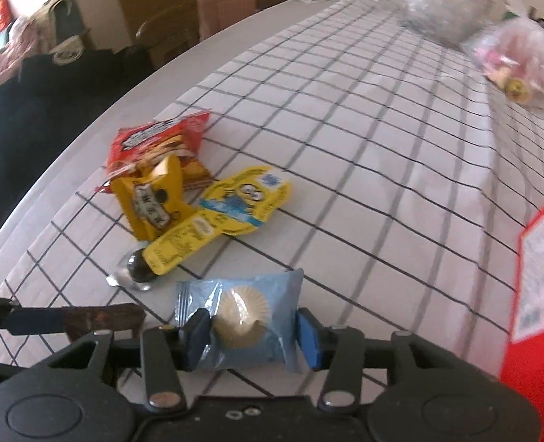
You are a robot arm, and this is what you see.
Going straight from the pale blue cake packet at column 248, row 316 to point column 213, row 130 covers 21 cm.
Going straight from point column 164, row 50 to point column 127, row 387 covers 71 cm.
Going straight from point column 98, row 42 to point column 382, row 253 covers 208 cm.
